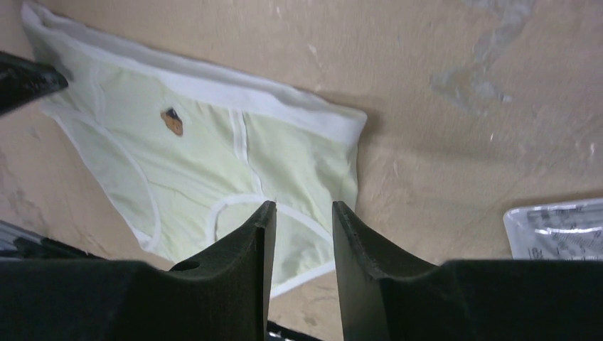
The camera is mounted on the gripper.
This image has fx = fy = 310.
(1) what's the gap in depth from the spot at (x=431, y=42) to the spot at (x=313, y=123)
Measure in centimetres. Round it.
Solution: 4
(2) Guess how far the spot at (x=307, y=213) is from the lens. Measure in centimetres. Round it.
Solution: 23
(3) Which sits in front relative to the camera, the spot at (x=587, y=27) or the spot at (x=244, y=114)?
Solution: spot at (x=587, y=27)
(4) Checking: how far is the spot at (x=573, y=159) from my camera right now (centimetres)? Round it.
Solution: 14
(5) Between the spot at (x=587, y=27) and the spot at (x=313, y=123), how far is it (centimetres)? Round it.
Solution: 13
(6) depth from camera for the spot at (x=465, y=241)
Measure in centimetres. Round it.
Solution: 19
